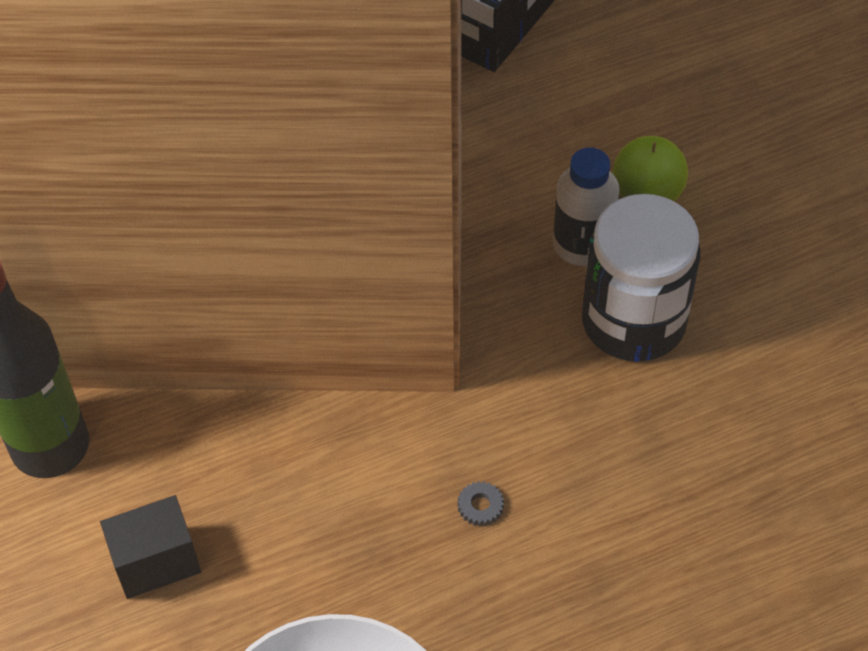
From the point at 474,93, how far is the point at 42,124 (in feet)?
1.665

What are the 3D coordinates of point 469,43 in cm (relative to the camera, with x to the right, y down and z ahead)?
(3.1, -24.1, 148.8)

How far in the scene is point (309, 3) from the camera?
3.193ft

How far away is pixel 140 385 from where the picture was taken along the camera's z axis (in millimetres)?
1328

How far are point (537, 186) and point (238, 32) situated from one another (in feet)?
1.586

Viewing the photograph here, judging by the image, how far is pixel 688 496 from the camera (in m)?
1.275

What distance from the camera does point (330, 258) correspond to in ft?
3.875

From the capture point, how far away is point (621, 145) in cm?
145.4

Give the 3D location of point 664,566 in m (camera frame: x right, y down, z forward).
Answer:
(0.165, 0.172, 1.245)

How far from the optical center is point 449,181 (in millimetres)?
1106

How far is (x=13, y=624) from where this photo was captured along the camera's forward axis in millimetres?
1228

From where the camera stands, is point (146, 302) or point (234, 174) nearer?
point (234, 174)

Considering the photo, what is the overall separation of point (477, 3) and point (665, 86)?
18.0 cm

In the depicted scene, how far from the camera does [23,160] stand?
43.18 inches

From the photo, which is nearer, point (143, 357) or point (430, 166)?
point (430, 166)

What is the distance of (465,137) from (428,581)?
0.406 metres
